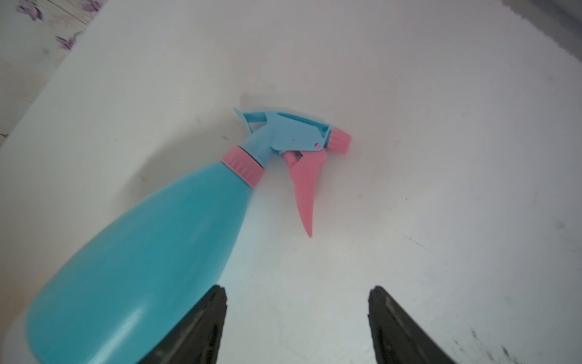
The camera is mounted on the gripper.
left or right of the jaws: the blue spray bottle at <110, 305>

The answer is left.

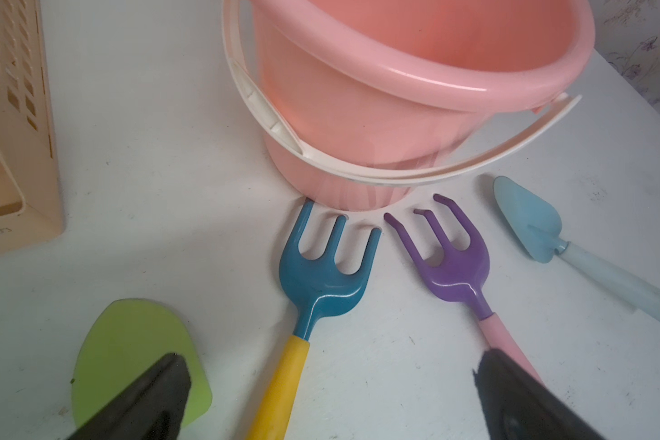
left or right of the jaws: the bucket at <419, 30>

The answer is right.

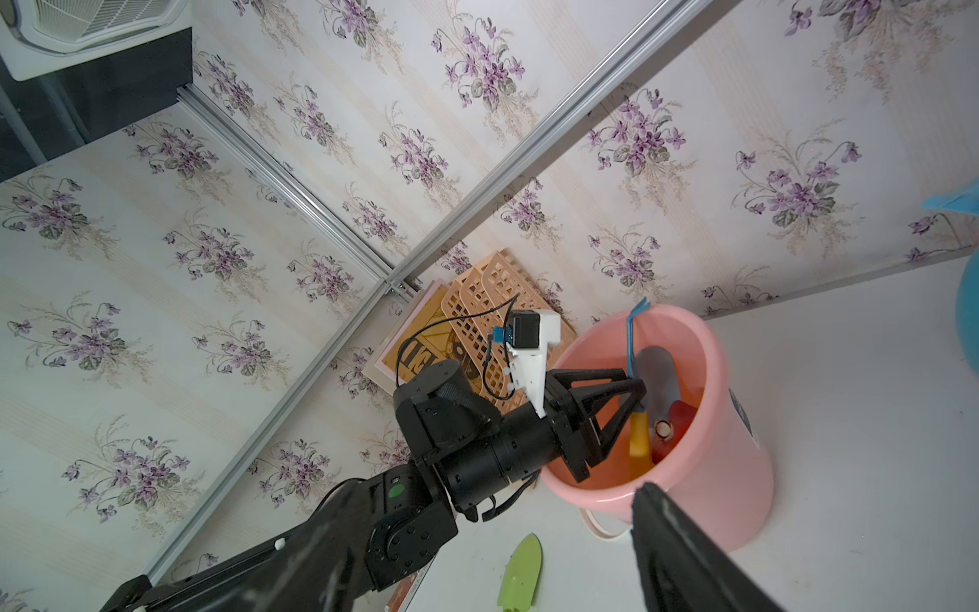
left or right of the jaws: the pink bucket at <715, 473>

The answer is right.

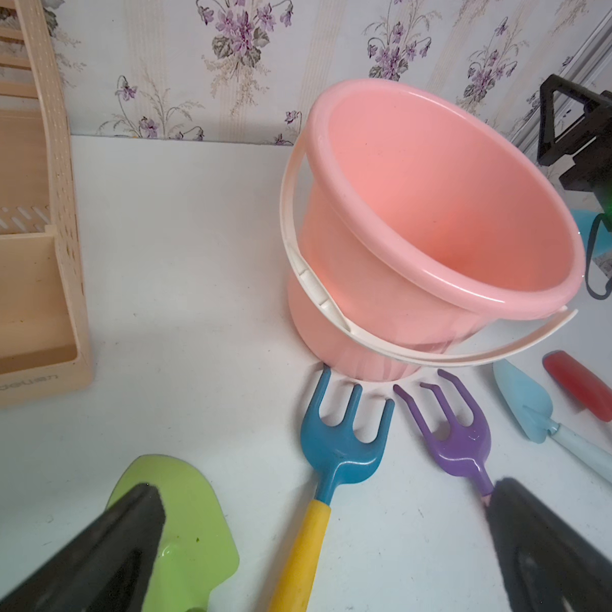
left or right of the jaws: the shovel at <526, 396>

The answer is right.

